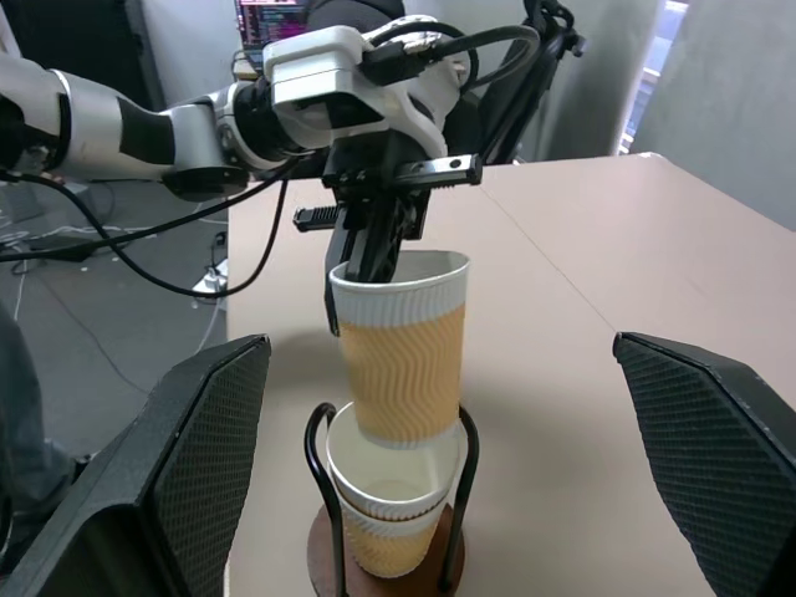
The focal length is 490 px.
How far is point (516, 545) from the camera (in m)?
0.318
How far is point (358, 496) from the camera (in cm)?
23.5
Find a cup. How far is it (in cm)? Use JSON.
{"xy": [402, 326], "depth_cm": 20.7}
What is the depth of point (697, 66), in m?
1.163
